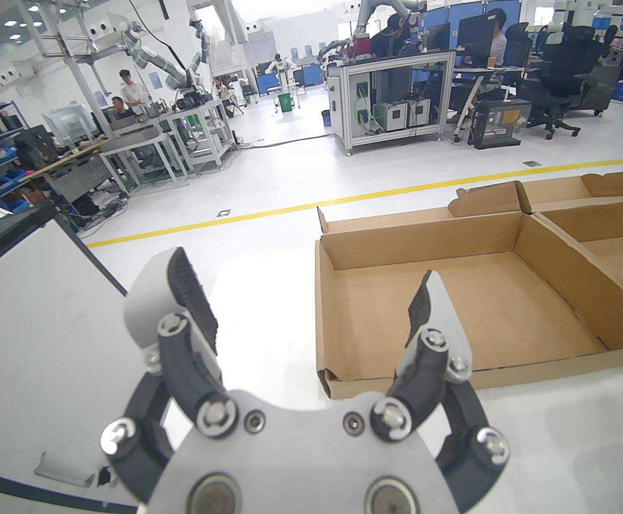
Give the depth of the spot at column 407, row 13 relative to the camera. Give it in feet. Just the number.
7.8

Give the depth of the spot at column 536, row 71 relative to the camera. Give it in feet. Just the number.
7.4

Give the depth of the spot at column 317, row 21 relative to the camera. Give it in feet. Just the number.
14.4

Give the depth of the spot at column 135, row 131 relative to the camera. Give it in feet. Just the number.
10.4

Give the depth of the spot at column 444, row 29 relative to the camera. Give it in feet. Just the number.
8.2

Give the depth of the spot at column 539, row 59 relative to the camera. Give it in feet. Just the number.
7.3

